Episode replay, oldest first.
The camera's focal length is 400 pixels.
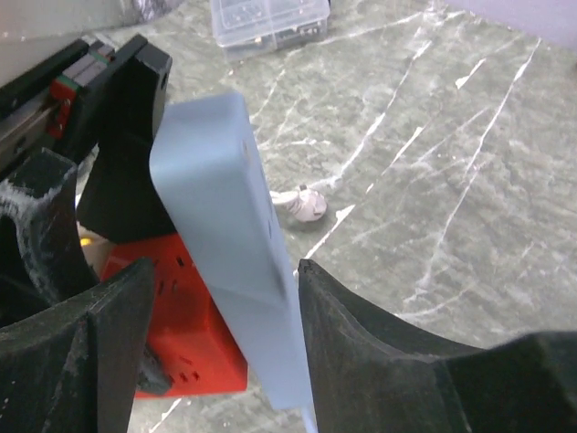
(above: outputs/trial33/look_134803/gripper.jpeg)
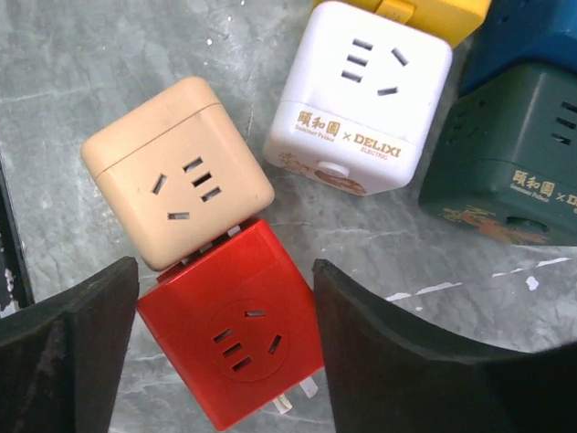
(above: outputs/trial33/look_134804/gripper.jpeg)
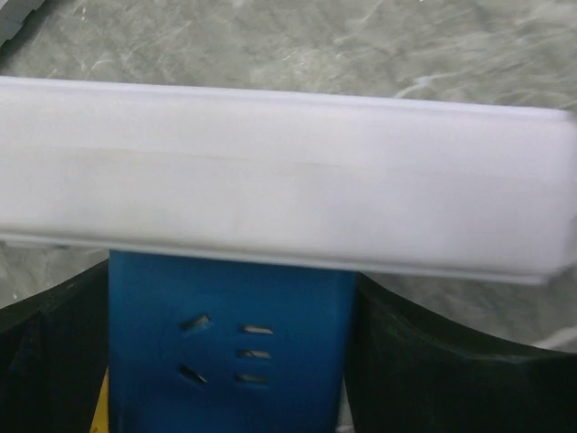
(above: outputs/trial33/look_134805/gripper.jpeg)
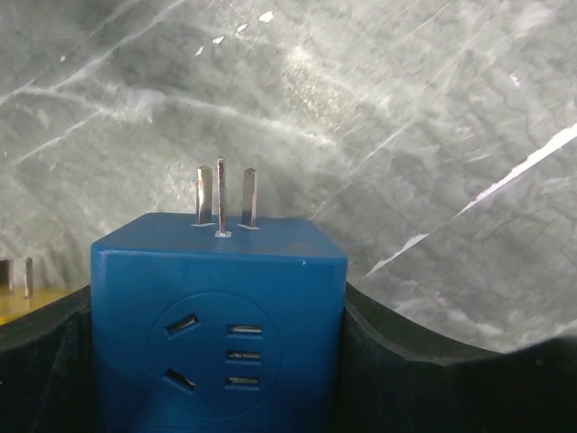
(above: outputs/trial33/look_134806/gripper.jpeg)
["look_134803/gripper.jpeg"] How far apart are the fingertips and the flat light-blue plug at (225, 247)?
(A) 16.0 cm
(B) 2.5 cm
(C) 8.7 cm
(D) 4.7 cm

(B)

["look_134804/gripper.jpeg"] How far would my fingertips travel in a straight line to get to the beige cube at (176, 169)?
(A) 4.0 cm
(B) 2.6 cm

(A)

